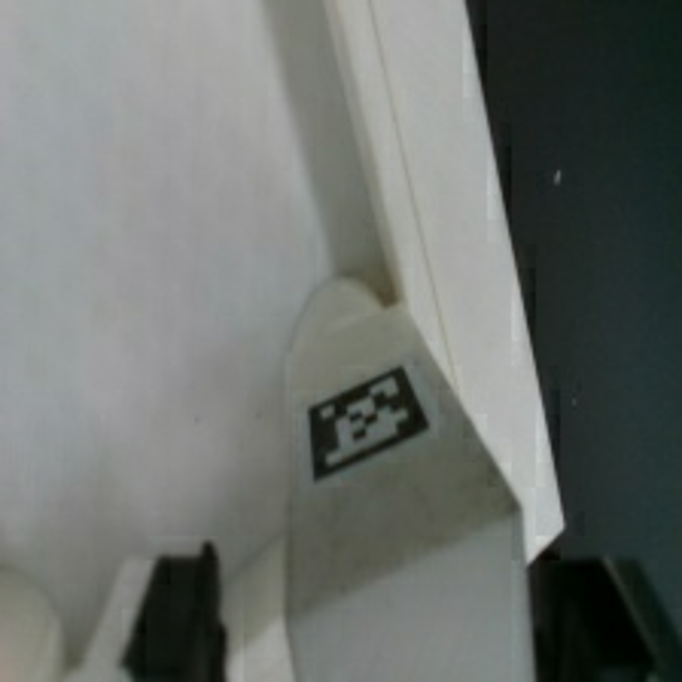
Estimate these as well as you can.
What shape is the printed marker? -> Roughly square
How far from the camera would you say pixel [543, 266] is, in millimeters? Answer in a sentence. -> Pixel [543, 266] sits about 155 millimetres away.
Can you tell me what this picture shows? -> It is a blurry close-up of a white surface with a raised edge, a pale part carrying a pixel-patterned tag, and a dark area off to the right.
How much distance separates the camera from pixel [522, 403], in millimeters? Answer in a sentence. -> It's 128 millimetres away.
What is the distance between the camera and the point near [382, 458], in millimeters? Answer in a sentence. -> Its depth is about 78 millimetres.
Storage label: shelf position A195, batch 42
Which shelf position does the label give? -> A195
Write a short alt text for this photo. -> A pale part with a black-and-white square marker sits against the raised edge of a white surface.
By what amount is pixel [665, 412] deeper than pixel [290, 540], in millimeters? Tell me briefly. -> Around 97 millimetres, I think.
